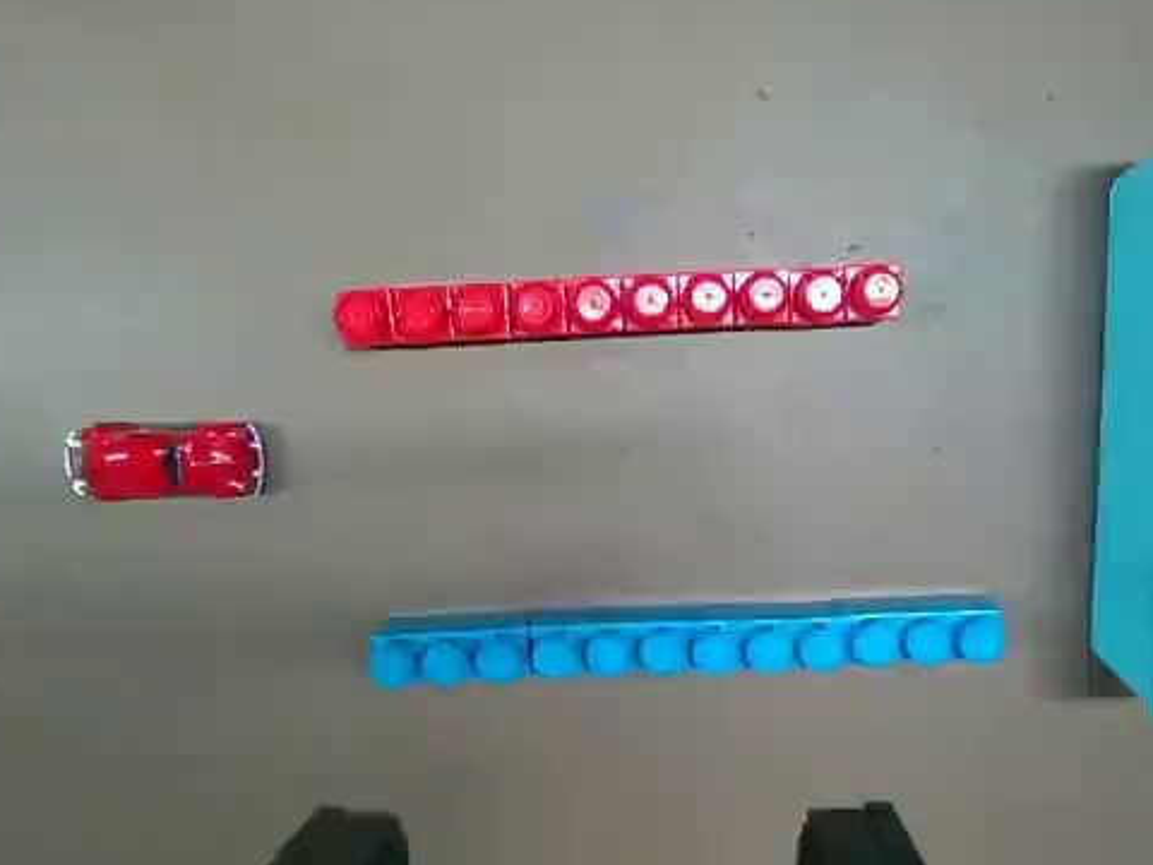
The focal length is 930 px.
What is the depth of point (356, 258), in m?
0.546
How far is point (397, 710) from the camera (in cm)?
60.1
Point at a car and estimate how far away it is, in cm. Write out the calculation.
Location: (166, 462)
Opposite edges: (166, 424), (167, 499)
Size in pixels = sqrt((167 - 166)^2 + (499 - 424)^2) = 75 px
True size: about 4.3 cm
Depth = focal length * true size / size in pixels = 930 * 4.3 / 75 = 53.3 cm
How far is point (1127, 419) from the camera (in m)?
0.533
